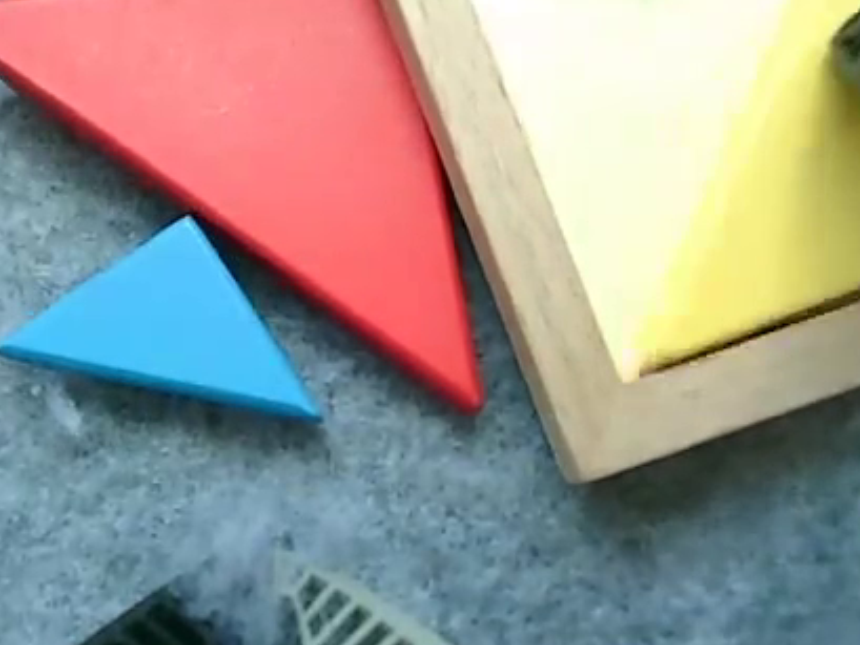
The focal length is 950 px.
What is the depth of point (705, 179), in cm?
13.2
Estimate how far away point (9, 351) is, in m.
0.13
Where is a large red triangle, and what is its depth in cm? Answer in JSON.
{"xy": [255, 122], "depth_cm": 13.4}
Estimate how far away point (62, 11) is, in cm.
13.8
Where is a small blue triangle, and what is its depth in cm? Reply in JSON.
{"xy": [162, 324], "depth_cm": 13.1}
